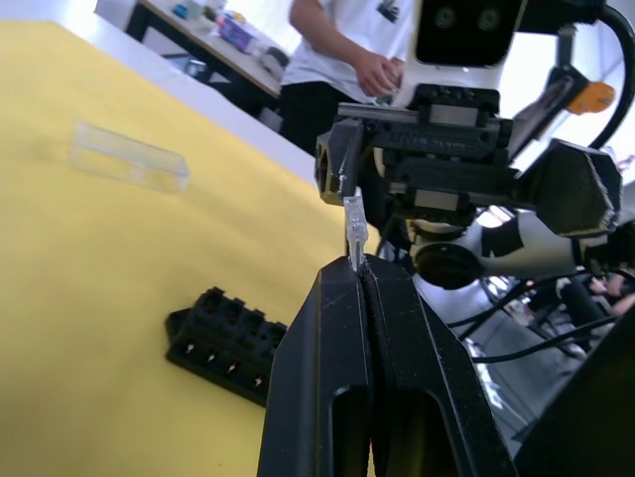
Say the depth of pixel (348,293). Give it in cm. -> 7.3 cm
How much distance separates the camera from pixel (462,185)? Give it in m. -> 0.171 m
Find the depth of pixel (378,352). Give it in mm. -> 63 mm
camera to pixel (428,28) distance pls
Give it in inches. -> 6.6 in
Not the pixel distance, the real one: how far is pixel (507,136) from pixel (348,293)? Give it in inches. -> 5.1 in
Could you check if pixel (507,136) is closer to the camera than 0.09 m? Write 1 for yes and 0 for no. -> 0
